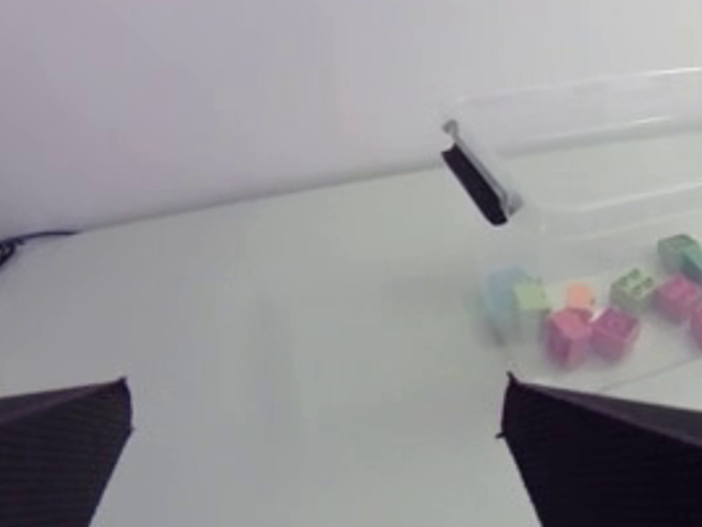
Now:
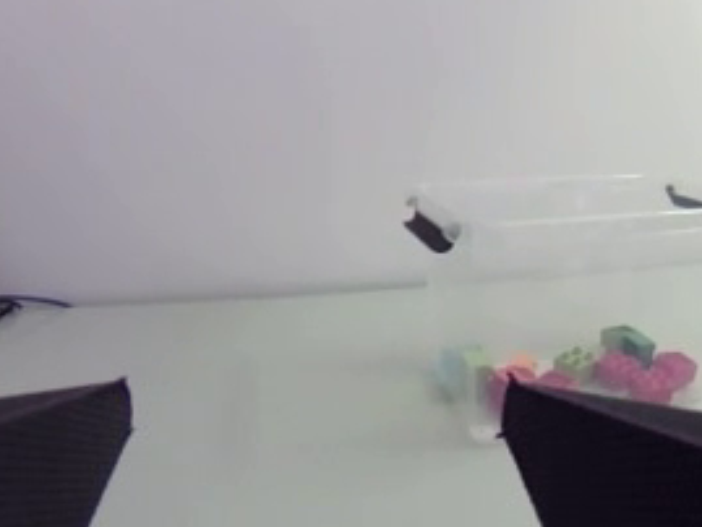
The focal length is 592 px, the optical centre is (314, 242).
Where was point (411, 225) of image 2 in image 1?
[449, 158]
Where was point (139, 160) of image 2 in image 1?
[119, 68]
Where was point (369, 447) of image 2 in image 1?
[419, 416]
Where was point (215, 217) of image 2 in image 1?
[214, 117]
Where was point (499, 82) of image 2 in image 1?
out of view
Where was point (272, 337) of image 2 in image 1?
[296, 257]
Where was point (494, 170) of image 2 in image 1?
[523, 34]
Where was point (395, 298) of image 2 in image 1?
[424, 186]
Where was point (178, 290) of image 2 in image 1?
[186, 199]
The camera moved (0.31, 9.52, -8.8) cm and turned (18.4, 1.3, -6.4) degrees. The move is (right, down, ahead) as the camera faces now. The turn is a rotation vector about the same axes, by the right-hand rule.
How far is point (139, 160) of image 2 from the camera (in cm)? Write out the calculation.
In image 1: (119, 68)
Lens distortion: too large to triangulate
Depth: about 76.4 cm
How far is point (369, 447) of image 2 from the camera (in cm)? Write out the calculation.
In image 1: (419, 416)
Lens distortion: too large to triangulate
Depth: about 43.4 cm
